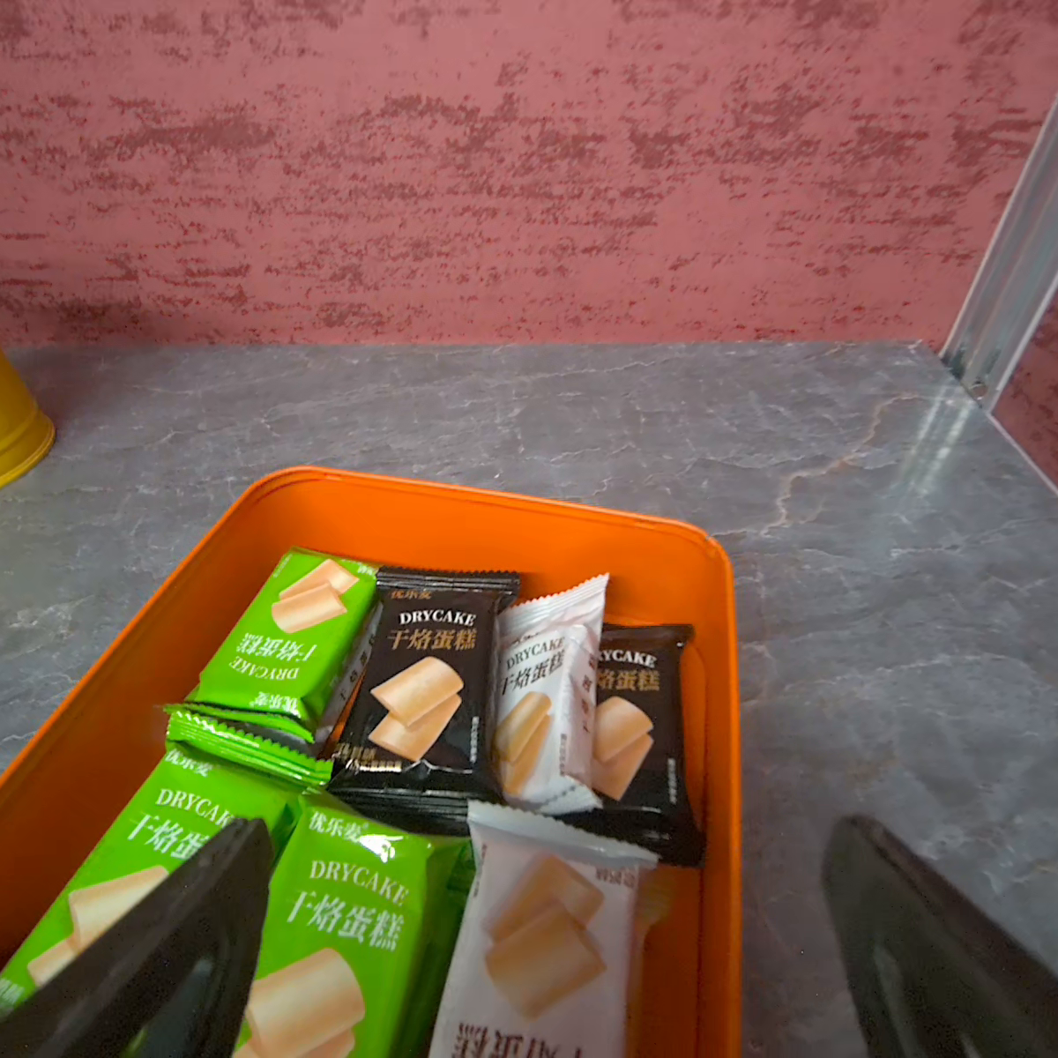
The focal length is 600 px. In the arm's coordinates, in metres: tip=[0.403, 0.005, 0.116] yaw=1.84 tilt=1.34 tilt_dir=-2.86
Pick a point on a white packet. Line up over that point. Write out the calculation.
White packet: at (541, 964)
Where the gripper would land: (553, 1001)
Offset right in the picture ≈ -0.002 m
Offset up in the picture ≈ 0.007 m
Picture right, in the arm's axes = (cos(yaw), sin(yaw)) = (cos(1.84), sin(1.84)) = (-0.266, 0.964)
Picture up, in the arm's axes = (-sin(yaw), cos(yaw)) = (-0.964, -0.266)
Move = offset right * picture right + offset up * picture up = -0.002 * (-0.266, 0.964) + 0.007 * (-0.964, -0.266) = (-0.006, -0.004) m
New position = tip + move = (0.403, 0.005) + (-0.006, -0.004) = (0.397, 0.001) m
Distance to move = sqrt((-0.006)^2 + (-0.004)^2) = 0.007 m
Lined up before the move (within 0.02 m)? 0.007 < 0.02, so yes
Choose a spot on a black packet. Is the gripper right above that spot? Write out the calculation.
Black packet: at (652, 821)
Where the gripper would land: (553, 1001)
Offset right in the picture ≈ 0.032 m
Offset up in the picture ≈ 0.047 m
Picture right, in the arm's axes = (cos(yaw), sin(yaw)) = (cos(1.84), sin(1.84)) = (-0.266, 0.964)
Picture up, in the arm's axes = (-sin(yaw), cos(yaw)) = (-0.964, -0.266)
Move = offset right * picture right + offset up * picture up = 0.032 * (-0.266, 0.964) + 0.047 * (-0.964, -0.266) = (-0.054, 0.018) m
New position = tip + move = (0.403, 0.005) + (-0.054, 0.018) = (0.349, 0.023) m
Distance to move = sqrt((-0.054)^2 + 0.018^2) = 0.057 m
Lined up (within 0.02 m)? 0.057 >= 0.02, so no
